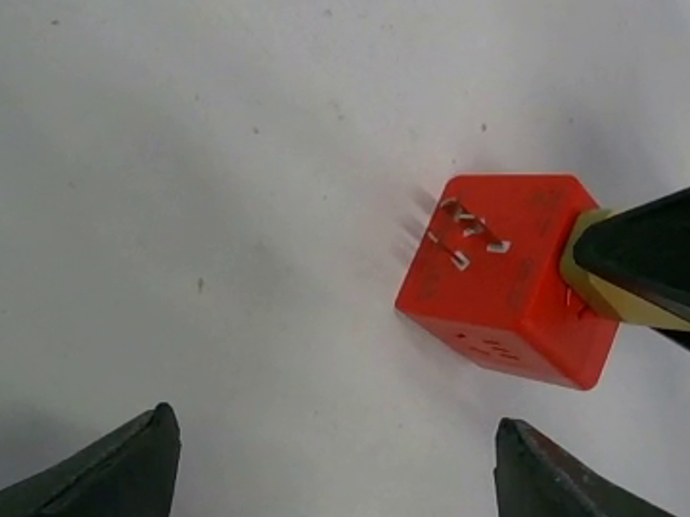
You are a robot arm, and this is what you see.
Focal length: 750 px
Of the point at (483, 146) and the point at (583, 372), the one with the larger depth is the point at (483, 146).
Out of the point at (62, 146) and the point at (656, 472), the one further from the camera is the point at (656, 472).
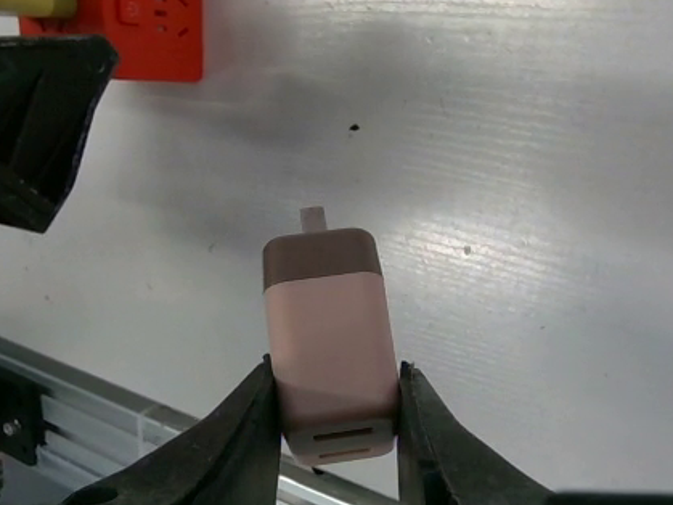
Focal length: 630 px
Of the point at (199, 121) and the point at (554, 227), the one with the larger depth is the point at (199, 121).
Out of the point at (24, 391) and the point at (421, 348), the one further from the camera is the point at (24, 391).
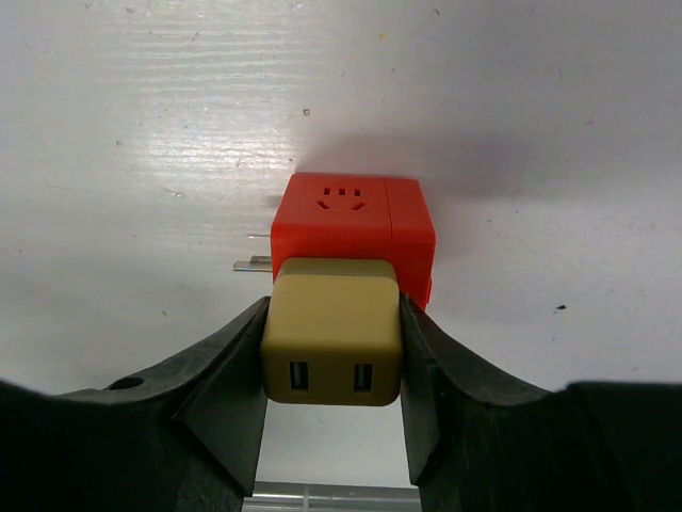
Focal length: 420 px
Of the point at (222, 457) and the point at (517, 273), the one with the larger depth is the point at (517, 273).
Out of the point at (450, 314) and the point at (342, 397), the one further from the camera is the point at (450, 314).
